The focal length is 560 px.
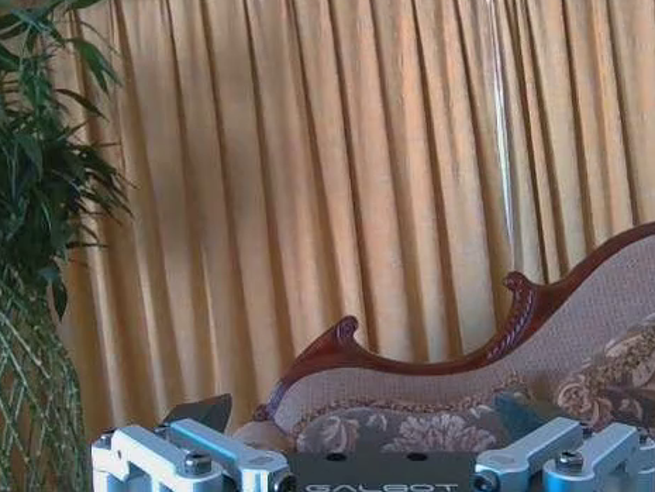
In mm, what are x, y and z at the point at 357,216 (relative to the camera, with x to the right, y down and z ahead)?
(125, -122, 2350)

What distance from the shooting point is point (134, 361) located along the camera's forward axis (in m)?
2.378

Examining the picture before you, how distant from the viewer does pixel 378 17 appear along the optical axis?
7.771ft

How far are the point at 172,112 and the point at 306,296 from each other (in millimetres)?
969

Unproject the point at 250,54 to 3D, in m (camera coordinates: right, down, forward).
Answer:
(-0.326, -0.806, 2.390)

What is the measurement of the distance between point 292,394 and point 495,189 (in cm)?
121.3

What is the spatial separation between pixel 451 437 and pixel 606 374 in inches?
18.31

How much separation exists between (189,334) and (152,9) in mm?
1394

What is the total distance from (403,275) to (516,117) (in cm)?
80.8

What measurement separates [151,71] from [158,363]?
4.081 ft

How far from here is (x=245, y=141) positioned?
7.831ft

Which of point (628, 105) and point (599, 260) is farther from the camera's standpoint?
point (628, 105)

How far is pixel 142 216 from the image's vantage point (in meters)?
2.395

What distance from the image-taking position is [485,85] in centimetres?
233.2

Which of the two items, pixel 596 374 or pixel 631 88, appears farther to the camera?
pixel 631 88

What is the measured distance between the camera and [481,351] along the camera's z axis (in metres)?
1.797

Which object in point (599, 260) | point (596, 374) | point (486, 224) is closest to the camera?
point (596, 374)

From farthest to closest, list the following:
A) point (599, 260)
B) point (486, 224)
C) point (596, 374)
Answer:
point (486, 224) → point (599, 260) → point (596, 374)

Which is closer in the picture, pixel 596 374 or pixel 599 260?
pixel 596 374

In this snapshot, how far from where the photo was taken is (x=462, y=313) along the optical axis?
2.328m

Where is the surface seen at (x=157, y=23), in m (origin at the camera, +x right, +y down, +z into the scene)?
(-0.721, -0.941, 2.406)

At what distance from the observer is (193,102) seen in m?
2.396

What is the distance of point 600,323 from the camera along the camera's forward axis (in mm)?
1700
